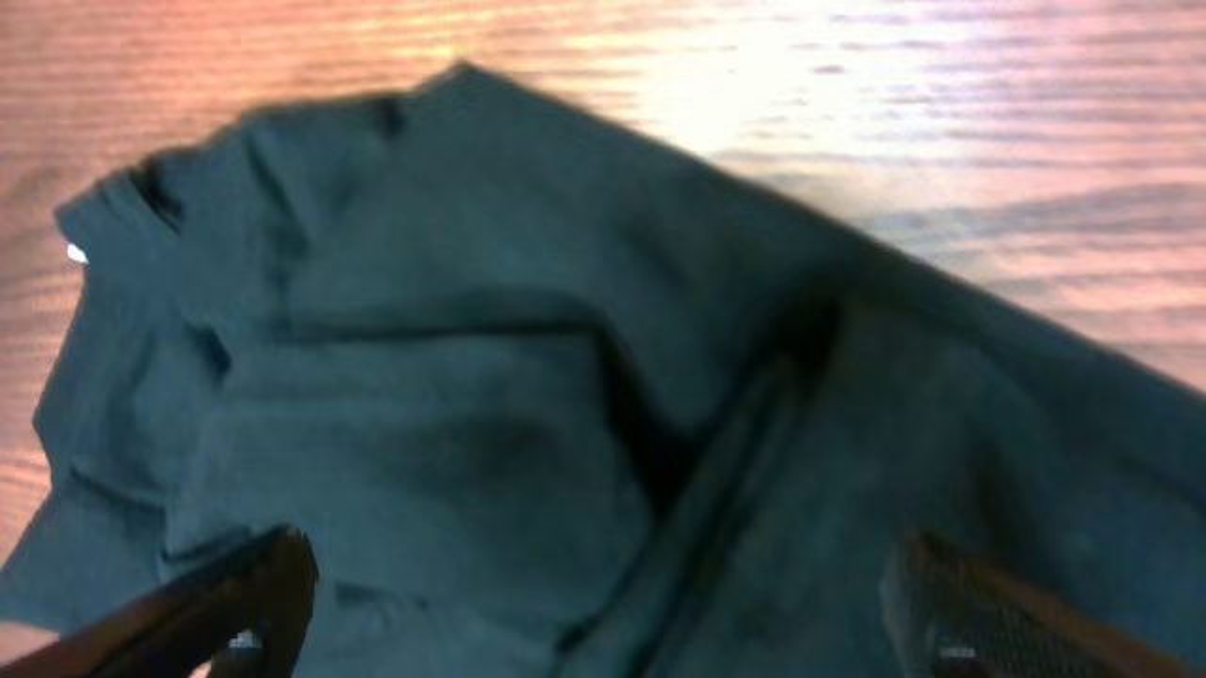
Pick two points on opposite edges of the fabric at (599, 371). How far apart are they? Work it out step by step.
Physical span ≈ 34.3 cm
Edge pixels: (57, 368), (1153, 376)
Span in pixels = sqrt((1153 - 57)^2 + (376 - 368)^2) = 1096 px
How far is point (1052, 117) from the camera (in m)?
0.138
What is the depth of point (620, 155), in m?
0.148
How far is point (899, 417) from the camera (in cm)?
13.6
